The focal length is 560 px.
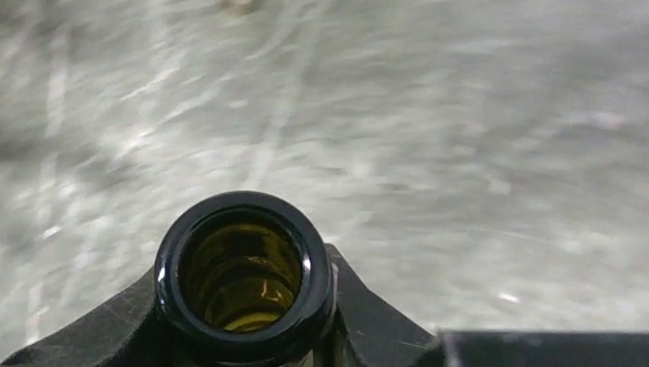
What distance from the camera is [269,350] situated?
112 millimetres

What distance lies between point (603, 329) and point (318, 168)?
0.196 meters

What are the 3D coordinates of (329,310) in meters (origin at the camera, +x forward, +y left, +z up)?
(0.112, -0.001, -0.025)

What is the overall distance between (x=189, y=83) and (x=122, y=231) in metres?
0.122

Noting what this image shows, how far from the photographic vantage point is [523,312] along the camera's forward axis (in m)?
0.338

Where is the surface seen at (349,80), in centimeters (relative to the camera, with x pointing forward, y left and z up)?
(39.2, -1.7, 7.1)

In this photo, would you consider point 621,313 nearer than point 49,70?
Yes

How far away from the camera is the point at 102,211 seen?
413mm

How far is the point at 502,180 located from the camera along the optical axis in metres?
0.357

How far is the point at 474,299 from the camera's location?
13.60 inches

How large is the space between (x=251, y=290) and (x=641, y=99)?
30.2cm

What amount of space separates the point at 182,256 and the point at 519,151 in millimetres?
286

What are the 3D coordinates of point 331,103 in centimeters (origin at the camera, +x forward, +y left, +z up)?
(39.1, -0.4, 5.5)

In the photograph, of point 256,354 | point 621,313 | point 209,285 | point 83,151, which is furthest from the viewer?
point 83,151

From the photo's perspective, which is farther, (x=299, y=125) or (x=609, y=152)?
(x=299, y=125)

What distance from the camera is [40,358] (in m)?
0.071

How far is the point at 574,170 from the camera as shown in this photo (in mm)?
349

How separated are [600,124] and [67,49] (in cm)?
40.2

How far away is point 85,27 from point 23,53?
63mm

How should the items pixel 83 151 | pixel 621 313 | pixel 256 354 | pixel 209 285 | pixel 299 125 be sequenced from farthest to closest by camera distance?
1. pixel 83 151
2. pixel 299 125
3. pixel 621 313
4. pixel 209 285
5. pixel 256 354

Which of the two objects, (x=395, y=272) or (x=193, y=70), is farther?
(x=193, y=70)

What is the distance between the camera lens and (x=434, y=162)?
0.368 m

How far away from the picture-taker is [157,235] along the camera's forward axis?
1.310 ft
